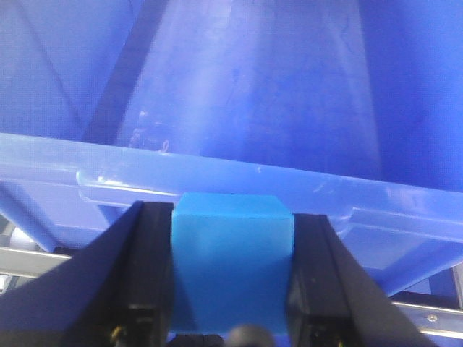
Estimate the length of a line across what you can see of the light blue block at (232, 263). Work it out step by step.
Real span ~ 3.9 cm
Opposite edges: (232, 194), (232, 326)
Span in the image = 326 - 194 = 132 px
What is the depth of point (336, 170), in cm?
36.7
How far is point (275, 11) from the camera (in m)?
0.511
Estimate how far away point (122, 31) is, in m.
0.446
